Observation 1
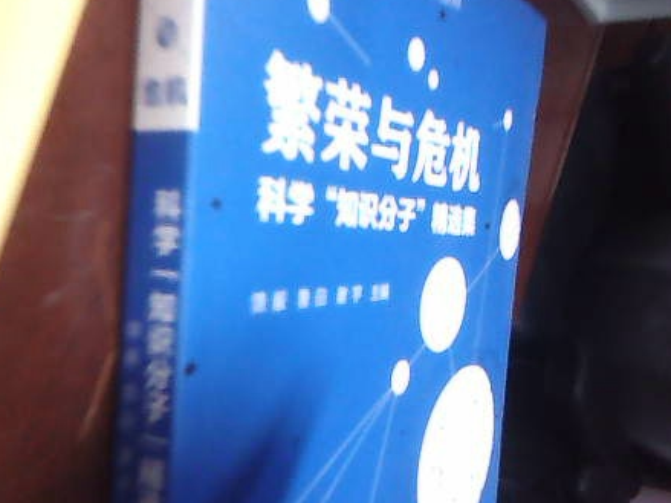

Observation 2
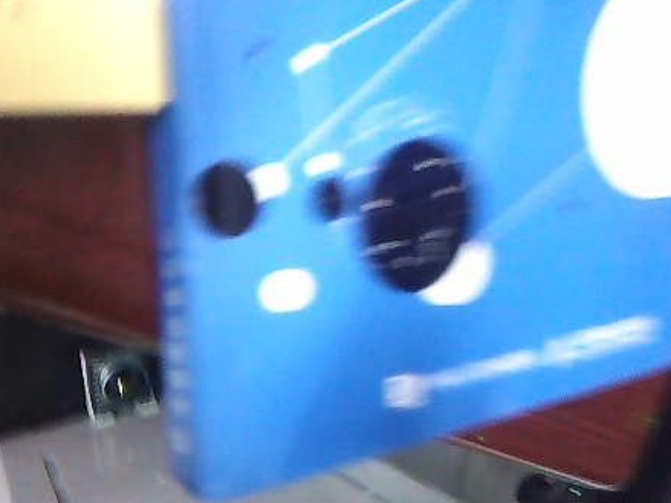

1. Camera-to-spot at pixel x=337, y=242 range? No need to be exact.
~13 cm
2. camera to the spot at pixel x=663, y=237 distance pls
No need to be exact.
~18 cm
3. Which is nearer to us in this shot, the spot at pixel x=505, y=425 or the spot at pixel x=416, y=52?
the spot at pixel x=416, y=52
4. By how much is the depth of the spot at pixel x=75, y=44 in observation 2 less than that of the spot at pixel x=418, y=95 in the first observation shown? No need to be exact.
8 cm
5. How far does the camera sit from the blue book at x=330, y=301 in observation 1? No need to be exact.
~15 cm
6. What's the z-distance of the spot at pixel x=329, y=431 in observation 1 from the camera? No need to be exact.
~16 cm
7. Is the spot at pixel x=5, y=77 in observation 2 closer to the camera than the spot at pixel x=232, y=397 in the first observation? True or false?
true
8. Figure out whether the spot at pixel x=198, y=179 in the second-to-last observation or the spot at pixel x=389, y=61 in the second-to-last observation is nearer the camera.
the spot at pixel x=198, y=179 in the second-to-last observation
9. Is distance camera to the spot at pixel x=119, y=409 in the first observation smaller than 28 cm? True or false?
true
